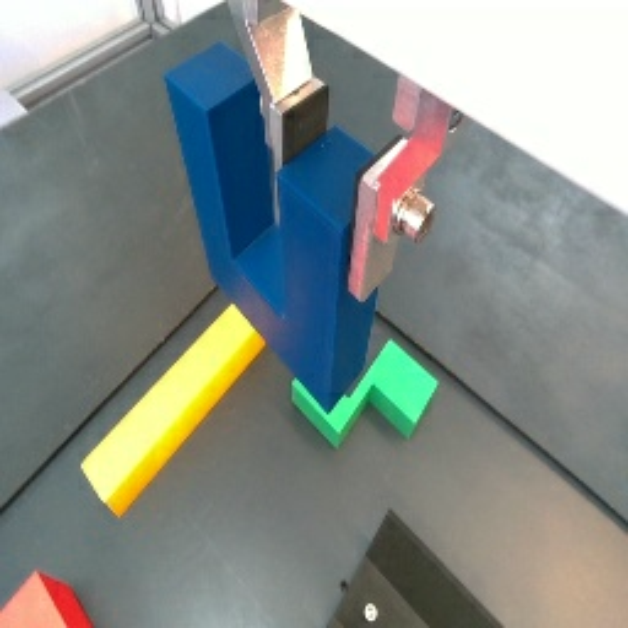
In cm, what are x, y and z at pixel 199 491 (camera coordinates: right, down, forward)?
(-10.1, 12.5, 36.3)

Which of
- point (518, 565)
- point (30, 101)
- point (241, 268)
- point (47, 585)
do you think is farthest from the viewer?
point (30, 101)

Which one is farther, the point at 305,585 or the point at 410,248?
the point at 410,248

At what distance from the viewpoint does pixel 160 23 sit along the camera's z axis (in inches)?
30.27

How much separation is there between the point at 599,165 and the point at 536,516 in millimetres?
377

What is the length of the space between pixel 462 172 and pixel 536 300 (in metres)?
0.12

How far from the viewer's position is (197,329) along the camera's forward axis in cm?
44.4

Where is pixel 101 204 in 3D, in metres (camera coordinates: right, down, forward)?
(-0.209, -0.086, 0.390)

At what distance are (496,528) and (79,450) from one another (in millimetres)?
405

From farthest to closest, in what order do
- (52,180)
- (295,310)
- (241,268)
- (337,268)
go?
(52,180)
(241,268)
(295,310)
(337,268)

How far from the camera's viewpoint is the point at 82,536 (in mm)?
344

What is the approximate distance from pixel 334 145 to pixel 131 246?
327 mm

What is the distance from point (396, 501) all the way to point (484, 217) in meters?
0.23

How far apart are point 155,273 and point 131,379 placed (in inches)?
3.55

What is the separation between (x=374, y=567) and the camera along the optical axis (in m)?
0.33

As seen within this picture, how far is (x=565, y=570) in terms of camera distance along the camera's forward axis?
33.8 cm

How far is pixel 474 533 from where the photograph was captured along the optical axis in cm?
35.0

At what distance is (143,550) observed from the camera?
1.112 feet

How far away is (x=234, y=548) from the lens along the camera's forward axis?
34.1cm

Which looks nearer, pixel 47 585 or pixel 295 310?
pixel 295 310

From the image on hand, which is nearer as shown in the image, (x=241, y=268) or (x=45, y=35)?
(x=241, y=268)

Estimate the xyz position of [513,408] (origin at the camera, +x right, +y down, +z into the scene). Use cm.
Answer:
(21.2, 7.0, 39.0)

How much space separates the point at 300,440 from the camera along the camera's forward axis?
38.8 cm
